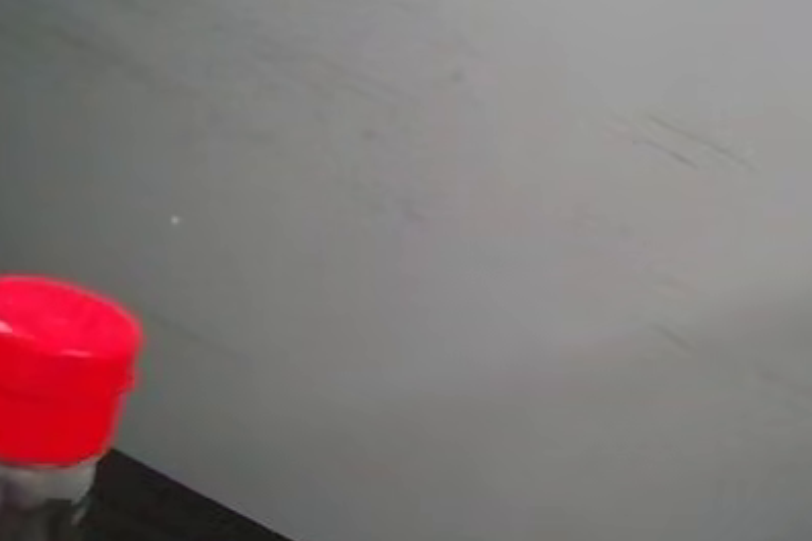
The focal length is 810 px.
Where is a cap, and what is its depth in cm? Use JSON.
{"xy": [39, 354], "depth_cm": 13.2}
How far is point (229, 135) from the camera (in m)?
0.670
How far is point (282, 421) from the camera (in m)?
0.723
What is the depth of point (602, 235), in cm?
63.1
